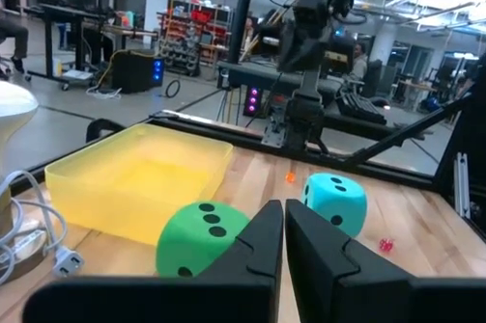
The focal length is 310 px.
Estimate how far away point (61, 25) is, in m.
4.35
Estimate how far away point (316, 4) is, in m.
0.51
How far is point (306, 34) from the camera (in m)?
0.55
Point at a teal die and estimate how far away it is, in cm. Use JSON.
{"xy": [333, 197], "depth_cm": 42.3}
